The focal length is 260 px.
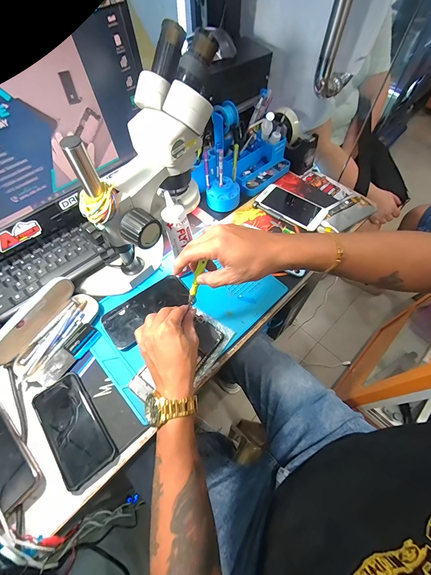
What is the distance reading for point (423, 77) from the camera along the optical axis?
1666 millimetres

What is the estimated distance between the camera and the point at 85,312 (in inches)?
19.03

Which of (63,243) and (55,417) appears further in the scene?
(63,243)

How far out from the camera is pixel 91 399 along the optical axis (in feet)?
1.357

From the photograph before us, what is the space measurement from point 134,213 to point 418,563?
461 mm

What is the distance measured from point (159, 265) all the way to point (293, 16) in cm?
60.0

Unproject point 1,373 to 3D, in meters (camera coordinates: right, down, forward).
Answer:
(-0.364, 0.147, 0.448)

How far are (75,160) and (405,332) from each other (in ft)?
3.266

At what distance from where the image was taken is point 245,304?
0.494 meters

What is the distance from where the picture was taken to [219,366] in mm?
444

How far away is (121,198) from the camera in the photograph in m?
0.374

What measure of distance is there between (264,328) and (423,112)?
7.623 ft

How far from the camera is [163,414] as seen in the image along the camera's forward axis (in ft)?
1.088

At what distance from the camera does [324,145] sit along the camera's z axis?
808mm

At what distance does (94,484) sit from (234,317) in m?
0.318

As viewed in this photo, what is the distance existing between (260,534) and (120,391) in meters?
0.338

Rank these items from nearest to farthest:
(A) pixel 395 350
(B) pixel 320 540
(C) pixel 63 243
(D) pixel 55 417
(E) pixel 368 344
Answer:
(B) pixel 320 540, (D) pixel 55 417, (C) pixel 63 243, (A) pixel 395 350, (E) pixel 368 344

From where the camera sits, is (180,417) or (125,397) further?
(125,397)

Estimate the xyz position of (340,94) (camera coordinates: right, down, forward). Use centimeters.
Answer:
(37.3, -57.2, 78.5)

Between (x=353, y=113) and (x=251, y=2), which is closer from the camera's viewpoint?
(x=251, y=2)

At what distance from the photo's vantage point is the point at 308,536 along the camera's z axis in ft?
1.060

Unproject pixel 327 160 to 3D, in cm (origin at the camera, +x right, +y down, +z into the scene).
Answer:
(35.7, -40.2, 83.9)

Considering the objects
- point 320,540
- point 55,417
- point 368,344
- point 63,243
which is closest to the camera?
point 320,540
